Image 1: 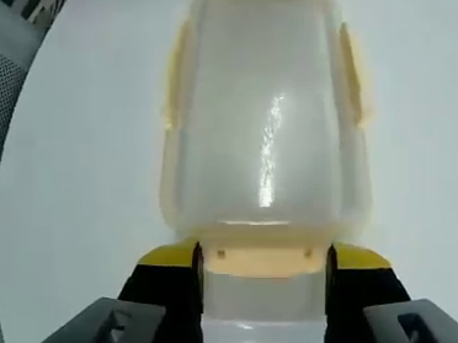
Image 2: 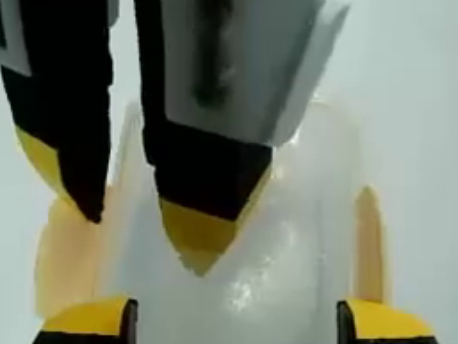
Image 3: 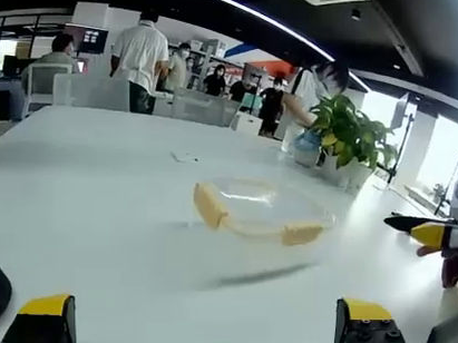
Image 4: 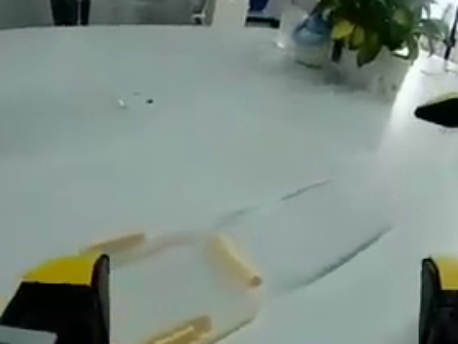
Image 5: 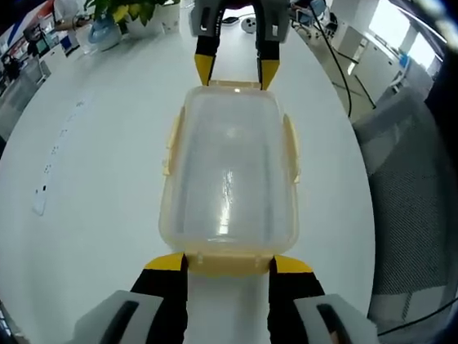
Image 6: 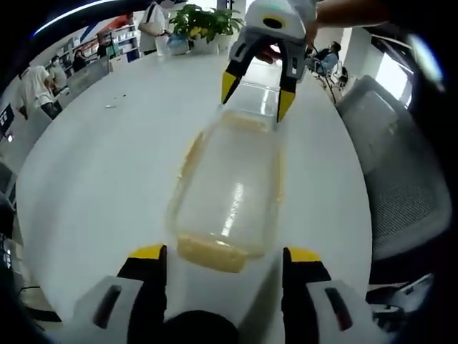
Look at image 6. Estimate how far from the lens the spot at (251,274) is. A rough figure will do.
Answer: I'd estimate 12 cm.
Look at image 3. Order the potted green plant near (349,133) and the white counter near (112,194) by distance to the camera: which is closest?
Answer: The closer one is the white counter.
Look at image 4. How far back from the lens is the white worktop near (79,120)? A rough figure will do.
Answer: I'd say 48 cm.
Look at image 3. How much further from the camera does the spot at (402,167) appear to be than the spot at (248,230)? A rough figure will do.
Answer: Looks like 405 cm.
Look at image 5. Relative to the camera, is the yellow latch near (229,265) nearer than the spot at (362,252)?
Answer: yep
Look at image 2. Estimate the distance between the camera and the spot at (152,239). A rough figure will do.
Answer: The depth is 22 cm.
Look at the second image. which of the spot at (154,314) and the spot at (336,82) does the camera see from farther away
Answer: The farther one is the spot at (336,82).
